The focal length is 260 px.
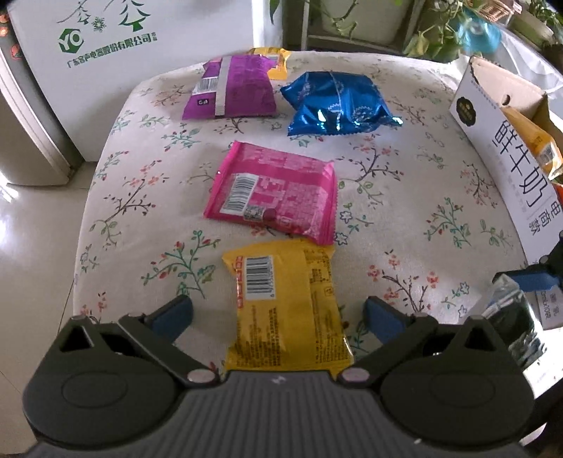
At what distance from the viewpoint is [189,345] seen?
137 millimetres

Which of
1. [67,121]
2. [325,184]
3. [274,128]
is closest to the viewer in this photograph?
[325,184]

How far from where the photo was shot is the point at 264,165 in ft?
0.596

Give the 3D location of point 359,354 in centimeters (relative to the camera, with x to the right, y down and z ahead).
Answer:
(4.7, 6.8, 13.5)

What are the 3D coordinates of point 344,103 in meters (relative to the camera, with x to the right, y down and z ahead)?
(0.048, -0.098, 0.171)

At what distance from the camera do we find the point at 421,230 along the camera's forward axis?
17.3 cm

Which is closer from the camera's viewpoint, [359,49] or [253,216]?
[253,216]

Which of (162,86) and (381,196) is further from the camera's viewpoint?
(162,86)

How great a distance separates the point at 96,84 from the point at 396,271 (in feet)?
1.847

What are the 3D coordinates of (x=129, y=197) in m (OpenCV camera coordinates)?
(-0.122, -0.032, 0.188)

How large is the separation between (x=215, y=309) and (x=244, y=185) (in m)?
0.084

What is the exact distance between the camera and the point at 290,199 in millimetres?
167

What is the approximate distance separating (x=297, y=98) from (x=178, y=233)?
5.69 inches

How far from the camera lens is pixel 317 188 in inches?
6.61

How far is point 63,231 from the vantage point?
19.78 inches

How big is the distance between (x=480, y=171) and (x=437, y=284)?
15.1 centimetres

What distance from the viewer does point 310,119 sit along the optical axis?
175 millimetres

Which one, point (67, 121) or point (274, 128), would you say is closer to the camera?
point (274, 128)

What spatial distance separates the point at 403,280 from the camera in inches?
6.14

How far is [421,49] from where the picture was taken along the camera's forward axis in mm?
282

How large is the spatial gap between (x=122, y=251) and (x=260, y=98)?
183mm

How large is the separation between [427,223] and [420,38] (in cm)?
32.0

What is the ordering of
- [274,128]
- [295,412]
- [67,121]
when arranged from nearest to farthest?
[295,412] < [274,128] < [67,121]
